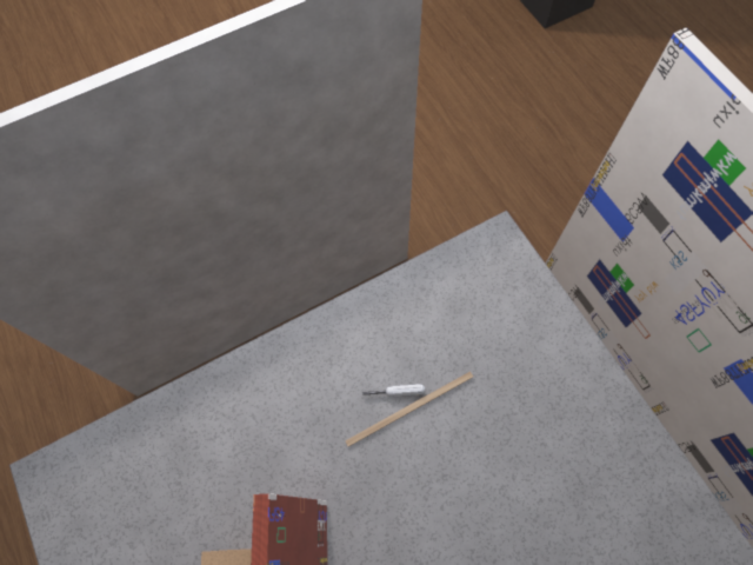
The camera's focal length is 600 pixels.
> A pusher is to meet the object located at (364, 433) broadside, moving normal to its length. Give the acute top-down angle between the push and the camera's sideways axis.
65 deg.
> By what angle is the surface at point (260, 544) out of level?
15 deg.
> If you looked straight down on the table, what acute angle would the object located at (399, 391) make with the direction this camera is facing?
89 deg.
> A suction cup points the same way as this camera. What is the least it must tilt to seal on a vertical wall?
67 deg.
